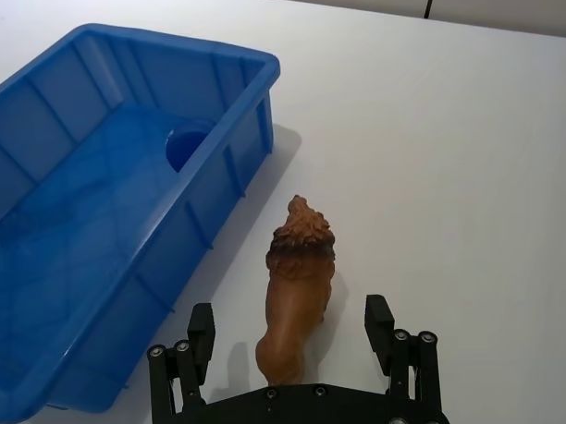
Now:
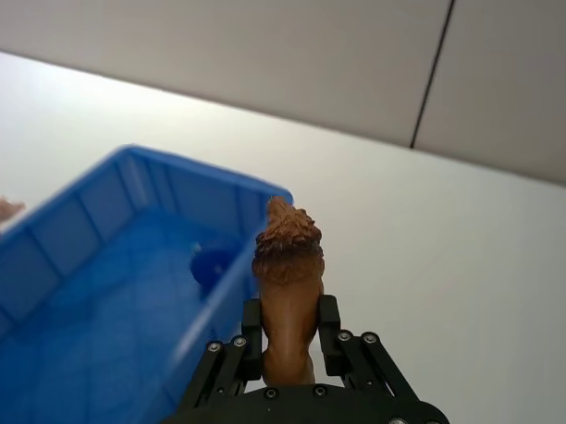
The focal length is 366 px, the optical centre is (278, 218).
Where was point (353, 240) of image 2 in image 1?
[356, 121]
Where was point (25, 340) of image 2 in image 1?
[0, 245]
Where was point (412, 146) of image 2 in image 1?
[425, 17]
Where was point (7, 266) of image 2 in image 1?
out of view
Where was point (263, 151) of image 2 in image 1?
[250, 35]
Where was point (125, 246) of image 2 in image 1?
[100, 145]
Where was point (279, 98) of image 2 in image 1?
out of view
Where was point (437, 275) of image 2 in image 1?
[454, 151]
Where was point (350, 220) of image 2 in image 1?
[352, 100]
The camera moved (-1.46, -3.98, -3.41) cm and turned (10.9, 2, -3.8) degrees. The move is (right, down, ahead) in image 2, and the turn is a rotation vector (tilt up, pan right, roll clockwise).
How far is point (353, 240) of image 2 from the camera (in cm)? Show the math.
Same point in image 1: (356, 121)
Lens distortion: small
Corrected for the turn = (356, 121) rotated by (-10.9, -2, 3.8) degrees = (344, 198)
Parallax in y = 198 − 240 = -42 px
Pixels from centre = 198 − 218 = -20 px
Depth = (focal length × move down − pixels from centre × move ahead) / parallax = (366 × (-3.98) − (-20) × (-3.41)) / (-42) = (-1456.68 − 68.2) / (-42) = -1524.88 / (-42) = 36.3 cm
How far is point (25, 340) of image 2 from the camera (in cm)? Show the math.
Same point in image 1: (0, 245)
Lens distortion: small
Corrected for the turn = (0, 245) rotated by (-10.9, -2, 3.8) degrees = (-33, 298)
Parallax in x = -33 − 25 = -58 px
Pixels from centre = -33 − 278 = -311 px
Depth = (focal length × move right − pixels from centre × move ahead) / parallax = (366 × (-1.46) − (-311) × (-3.41)) / (-58) = (-534.36 − 1060.51) / (-58) = -1594.87 / (-58) = 27.5 cm
